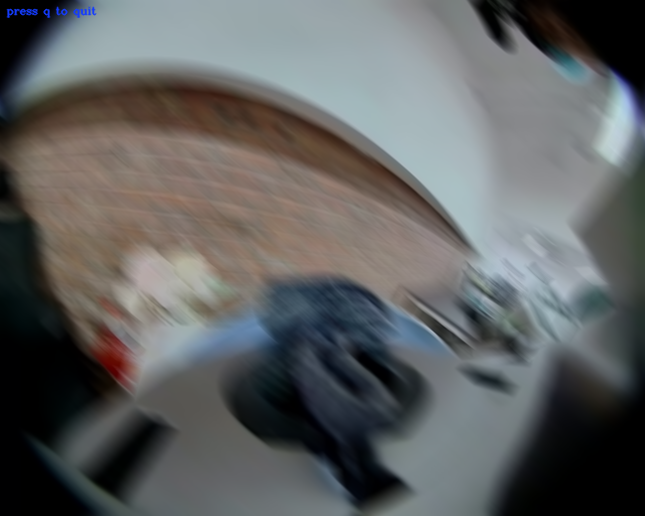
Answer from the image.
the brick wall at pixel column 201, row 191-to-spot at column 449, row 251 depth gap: 110.2 cm
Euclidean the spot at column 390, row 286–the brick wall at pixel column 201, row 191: 122.9 cm
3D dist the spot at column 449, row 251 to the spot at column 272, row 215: 193.5 cm
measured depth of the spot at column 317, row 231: 63.5 cm
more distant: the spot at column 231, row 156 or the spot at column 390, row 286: The spot at column 390, row 286
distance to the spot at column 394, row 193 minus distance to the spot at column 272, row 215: 23.2 cm
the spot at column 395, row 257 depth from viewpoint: 97.6 cm
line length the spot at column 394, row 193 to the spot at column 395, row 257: 42.5 cm
